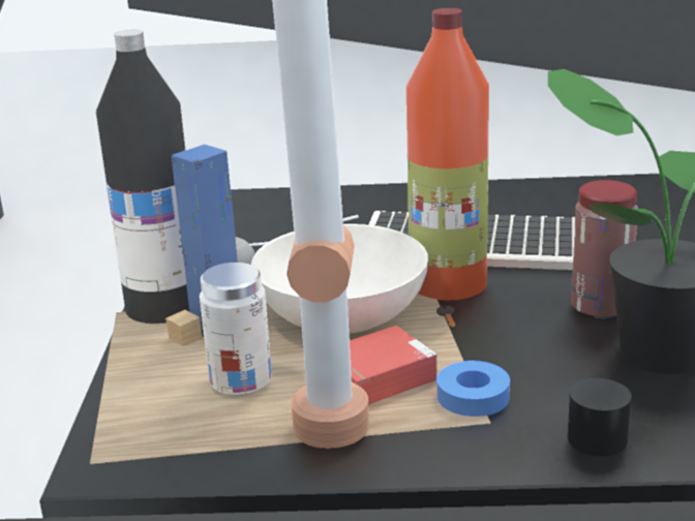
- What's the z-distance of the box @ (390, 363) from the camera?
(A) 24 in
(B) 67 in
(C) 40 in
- C
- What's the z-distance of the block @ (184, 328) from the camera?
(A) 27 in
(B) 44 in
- B
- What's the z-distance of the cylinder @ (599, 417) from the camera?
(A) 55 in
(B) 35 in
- B
